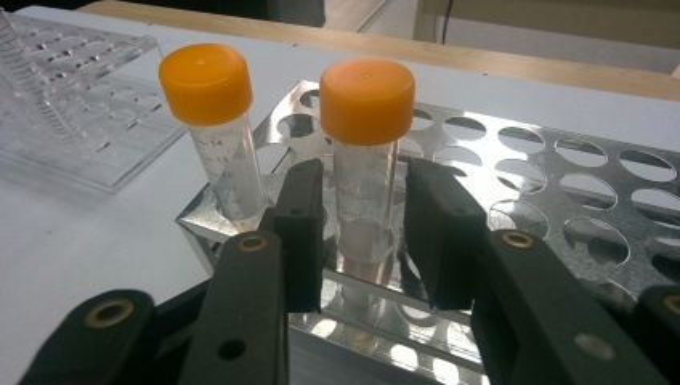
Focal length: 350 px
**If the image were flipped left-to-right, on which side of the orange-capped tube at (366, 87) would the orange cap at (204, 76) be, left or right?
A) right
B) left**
A)

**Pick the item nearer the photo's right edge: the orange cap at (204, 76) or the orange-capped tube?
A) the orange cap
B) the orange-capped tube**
B)

